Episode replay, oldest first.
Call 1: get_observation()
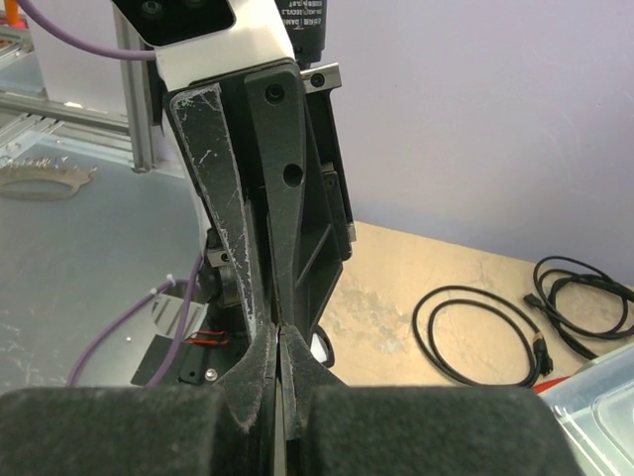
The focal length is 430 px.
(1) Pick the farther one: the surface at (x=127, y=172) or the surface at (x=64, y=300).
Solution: the surface at (x=127, y=172)
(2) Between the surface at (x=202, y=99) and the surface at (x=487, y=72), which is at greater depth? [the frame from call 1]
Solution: the surface at (x=487, y=72)
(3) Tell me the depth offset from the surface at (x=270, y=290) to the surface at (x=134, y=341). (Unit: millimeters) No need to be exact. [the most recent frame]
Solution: 318 mm
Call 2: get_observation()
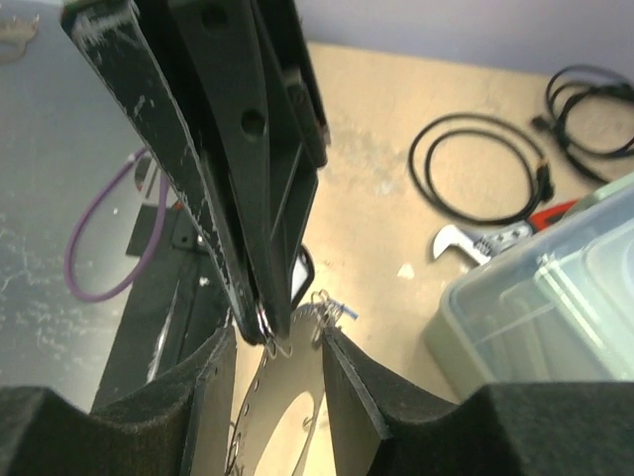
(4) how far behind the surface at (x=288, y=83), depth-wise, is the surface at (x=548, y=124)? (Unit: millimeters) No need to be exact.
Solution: 425 mm
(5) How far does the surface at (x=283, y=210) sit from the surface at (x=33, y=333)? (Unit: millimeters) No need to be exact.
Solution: 381 mm
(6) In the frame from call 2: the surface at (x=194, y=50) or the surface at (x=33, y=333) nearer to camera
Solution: the surface at (x=194, y=50)
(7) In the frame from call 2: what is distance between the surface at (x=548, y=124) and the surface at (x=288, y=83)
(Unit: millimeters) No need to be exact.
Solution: 536 mm
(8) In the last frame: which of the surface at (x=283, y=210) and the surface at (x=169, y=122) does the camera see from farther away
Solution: the surface at (x=283, y=210)
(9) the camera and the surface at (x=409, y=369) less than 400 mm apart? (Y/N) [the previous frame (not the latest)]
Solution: N
